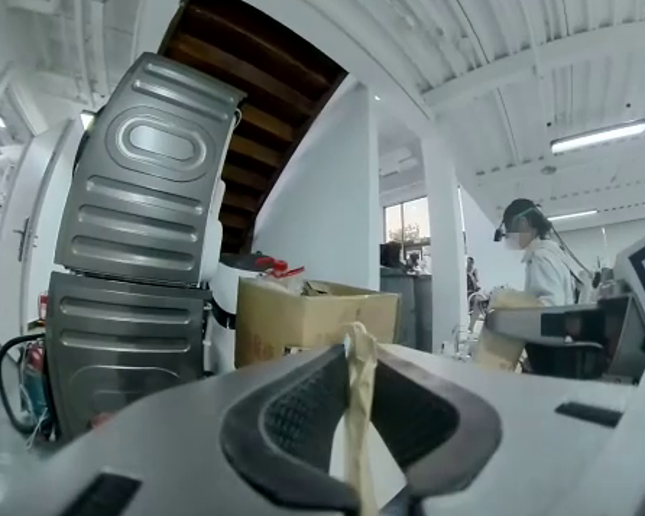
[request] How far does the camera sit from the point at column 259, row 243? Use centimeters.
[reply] ~244.6 centimeters
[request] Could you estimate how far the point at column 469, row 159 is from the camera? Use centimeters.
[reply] ~240.4 centimeters
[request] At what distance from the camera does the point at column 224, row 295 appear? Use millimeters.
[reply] ~1385 millimeters
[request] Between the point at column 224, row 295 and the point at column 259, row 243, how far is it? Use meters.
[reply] ~1.138 meters
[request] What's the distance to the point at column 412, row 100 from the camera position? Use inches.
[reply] ~55.2 inches
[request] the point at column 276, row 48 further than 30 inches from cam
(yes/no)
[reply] Yes
